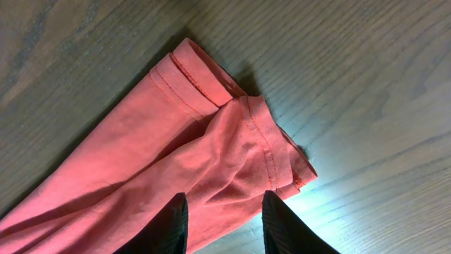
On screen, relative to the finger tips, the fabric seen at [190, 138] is higher.
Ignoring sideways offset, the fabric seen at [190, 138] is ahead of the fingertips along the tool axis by 8.9 centimeters.
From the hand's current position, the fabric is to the left.
